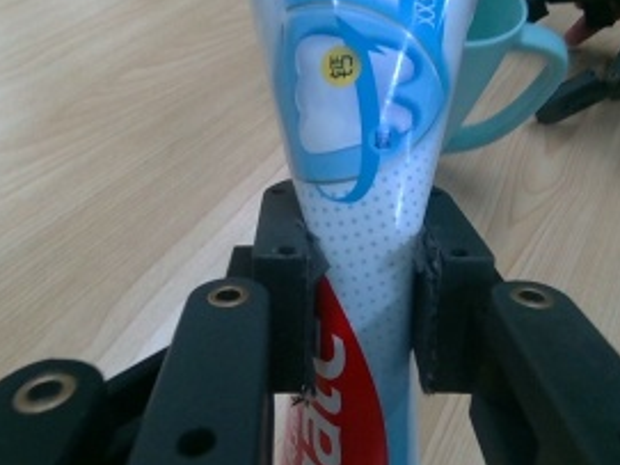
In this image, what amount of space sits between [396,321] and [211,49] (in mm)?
275

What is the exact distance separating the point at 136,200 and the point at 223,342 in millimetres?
197

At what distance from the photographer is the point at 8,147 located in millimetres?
251

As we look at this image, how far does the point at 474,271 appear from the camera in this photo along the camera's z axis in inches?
3.08

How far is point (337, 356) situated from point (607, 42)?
428 millimetres

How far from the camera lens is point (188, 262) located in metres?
0.23

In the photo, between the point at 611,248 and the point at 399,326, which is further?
the point at 611,248

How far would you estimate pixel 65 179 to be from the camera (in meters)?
0.24

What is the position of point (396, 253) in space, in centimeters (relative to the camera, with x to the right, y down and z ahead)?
(1.6, 0.4, 8.9)

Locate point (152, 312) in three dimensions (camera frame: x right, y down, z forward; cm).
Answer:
(-6.8, 3.4, 21.4)

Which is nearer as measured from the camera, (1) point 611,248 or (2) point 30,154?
(2) point 30,154

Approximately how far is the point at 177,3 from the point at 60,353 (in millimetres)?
251

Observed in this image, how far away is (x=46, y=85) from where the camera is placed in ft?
0.91

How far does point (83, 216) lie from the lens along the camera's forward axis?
235 mm

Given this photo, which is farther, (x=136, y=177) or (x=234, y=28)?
(x=234, y=28)

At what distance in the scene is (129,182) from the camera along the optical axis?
0.821ft

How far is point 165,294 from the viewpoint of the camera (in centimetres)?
22.0

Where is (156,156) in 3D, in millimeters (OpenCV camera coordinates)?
(-81, -40, 261)

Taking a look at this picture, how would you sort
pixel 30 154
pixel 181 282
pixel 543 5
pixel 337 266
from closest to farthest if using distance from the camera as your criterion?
pixel 337 266, pixel 181 282, pixel 30 154, pixel 543 5

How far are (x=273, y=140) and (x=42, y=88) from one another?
132 mm

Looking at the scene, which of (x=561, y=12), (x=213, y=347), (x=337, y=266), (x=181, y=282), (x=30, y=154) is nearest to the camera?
(x=213, y=347)

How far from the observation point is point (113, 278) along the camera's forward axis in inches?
8.67

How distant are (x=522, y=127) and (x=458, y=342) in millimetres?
281
